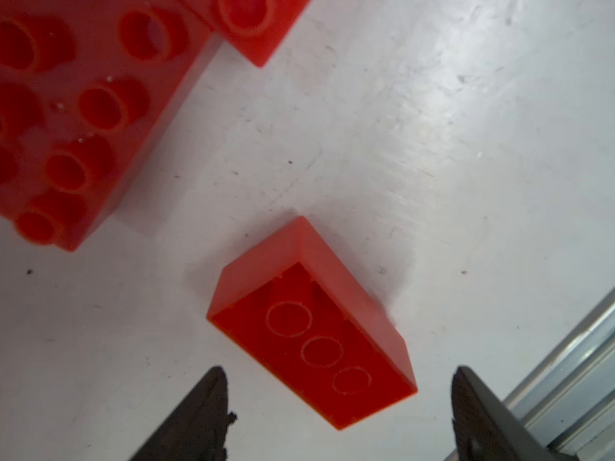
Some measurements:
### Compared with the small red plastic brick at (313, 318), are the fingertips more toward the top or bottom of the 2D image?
Bottom.

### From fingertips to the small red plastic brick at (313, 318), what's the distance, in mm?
20 millimetres.

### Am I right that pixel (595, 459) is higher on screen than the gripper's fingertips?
No.

